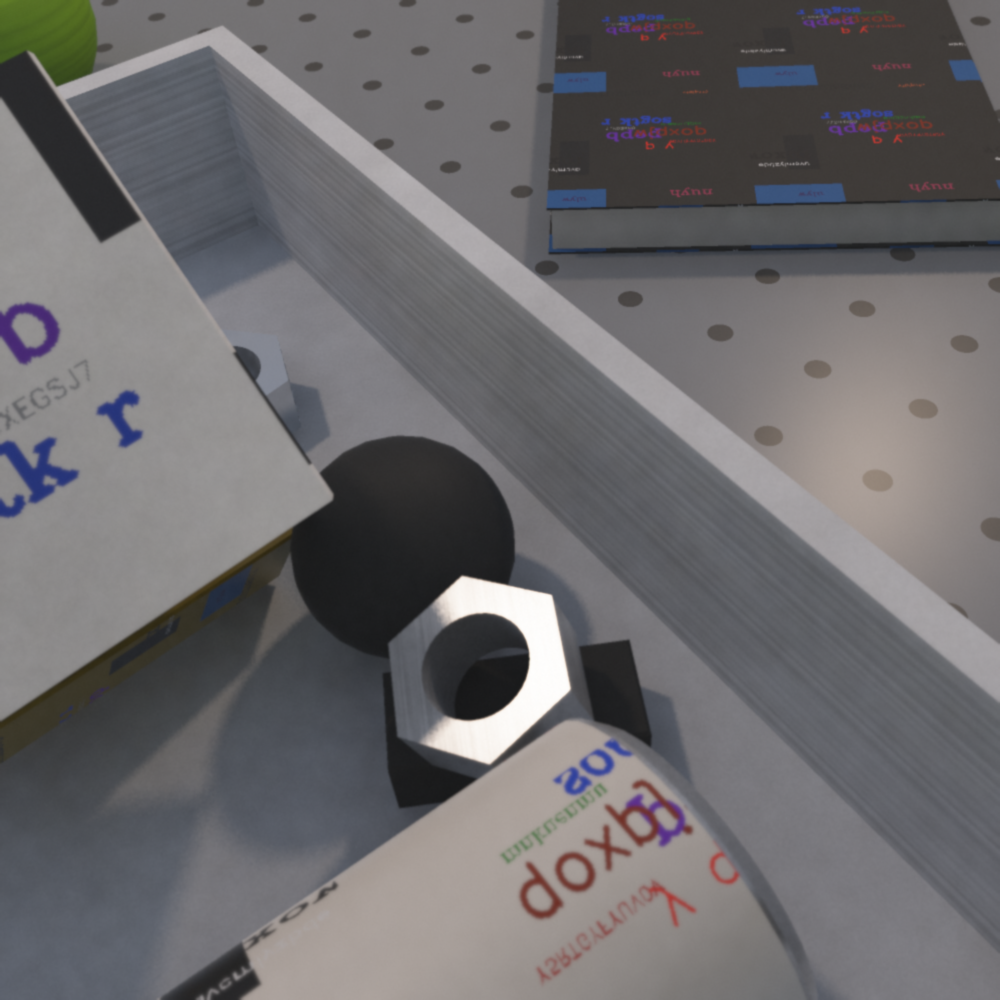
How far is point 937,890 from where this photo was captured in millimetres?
246

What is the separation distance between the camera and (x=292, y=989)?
17.3 centimetres

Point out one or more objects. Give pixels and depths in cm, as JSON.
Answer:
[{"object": "nut", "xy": [457, 647], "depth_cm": 25.5}]

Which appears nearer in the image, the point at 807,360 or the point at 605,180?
the point at 807,360

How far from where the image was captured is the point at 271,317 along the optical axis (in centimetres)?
39.3

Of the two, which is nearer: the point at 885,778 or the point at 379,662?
the point at 885,778

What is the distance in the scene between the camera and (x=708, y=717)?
27.9 centimetres

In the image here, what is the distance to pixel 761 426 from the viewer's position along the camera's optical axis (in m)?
0.347

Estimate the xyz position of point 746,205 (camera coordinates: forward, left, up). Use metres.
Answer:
(0.390, -0.086, 0.103)

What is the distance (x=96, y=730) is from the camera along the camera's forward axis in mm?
288

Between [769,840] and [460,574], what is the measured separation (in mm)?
94

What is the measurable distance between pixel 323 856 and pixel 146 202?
24.7cm

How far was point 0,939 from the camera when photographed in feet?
0.833

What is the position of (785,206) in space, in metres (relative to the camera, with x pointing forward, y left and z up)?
(0.391, -0.100, 0.103)

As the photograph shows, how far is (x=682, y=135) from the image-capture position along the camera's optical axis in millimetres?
420

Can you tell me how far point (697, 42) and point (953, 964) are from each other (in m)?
0.368

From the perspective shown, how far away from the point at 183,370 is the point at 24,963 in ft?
0.470

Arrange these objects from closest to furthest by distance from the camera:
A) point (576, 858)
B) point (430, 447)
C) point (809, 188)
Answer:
point (576, 858) → point (430, 447) → point (809, 188)
